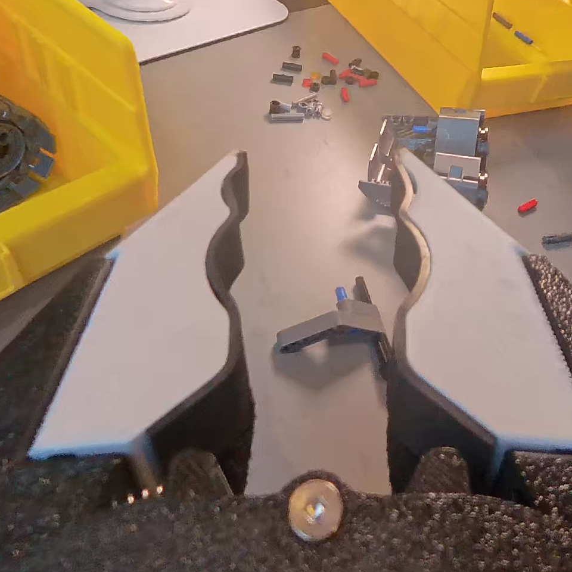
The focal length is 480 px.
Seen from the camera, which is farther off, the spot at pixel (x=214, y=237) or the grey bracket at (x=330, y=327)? The farther one is the grey bracket at (x=330, y=327).
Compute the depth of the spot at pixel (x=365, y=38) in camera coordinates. Its depth is about 41cm.
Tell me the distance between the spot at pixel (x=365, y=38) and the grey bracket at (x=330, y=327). Looks like 32cm.
